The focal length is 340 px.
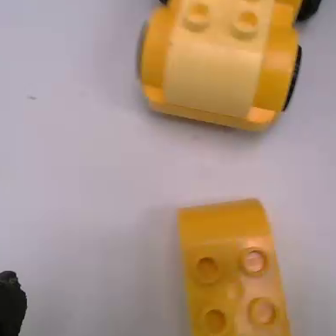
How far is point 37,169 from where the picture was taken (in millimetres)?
146

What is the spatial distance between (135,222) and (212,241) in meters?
0.04

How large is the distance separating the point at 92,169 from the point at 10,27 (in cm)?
8.4

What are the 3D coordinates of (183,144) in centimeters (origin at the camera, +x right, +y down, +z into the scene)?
(0.7, -1.0, 14.5)

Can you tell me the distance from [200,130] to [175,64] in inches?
1.52

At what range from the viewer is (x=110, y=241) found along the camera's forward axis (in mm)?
136

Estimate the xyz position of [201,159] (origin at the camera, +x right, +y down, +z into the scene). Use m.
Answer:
(0.014, -0.004, 0.143)

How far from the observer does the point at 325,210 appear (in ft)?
0.44

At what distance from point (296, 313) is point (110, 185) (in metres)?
0.09

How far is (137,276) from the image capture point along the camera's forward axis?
13.2cm

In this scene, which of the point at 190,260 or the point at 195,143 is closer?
the point at 190,260

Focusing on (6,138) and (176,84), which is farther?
(6,138)

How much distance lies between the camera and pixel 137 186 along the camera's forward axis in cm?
14.1

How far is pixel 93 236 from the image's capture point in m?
0.14

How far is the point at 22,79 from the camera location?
6.21 inches

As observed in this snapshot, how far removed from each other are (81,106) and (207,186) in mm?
66

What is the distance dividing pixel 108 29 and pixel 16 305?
4.91 inches

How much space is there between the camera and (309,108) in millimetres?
146

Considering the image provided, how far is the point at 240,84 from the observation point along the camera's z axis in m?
0.11

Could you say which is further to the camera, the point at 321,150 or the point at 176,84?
the point at 321,150

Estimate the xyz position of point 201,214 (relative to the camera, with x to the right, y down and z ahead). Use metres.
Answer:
(0.012, 0.017, 0.123)
